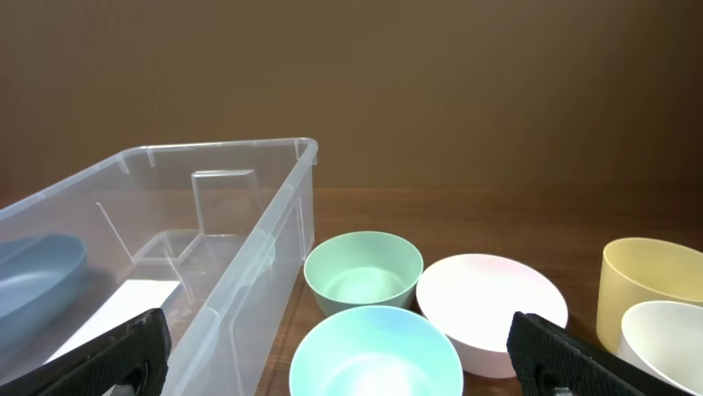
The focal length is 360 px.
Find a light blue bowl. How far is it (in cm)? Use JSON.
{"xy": [375, 352], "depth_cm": 30.5}
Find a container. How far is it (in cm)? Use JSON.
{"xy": [187, 215], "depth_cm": 52.0}
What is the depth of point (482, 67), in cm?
52.8
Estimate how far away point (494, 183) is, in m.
0.605
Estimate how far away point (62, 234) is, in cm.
36.8
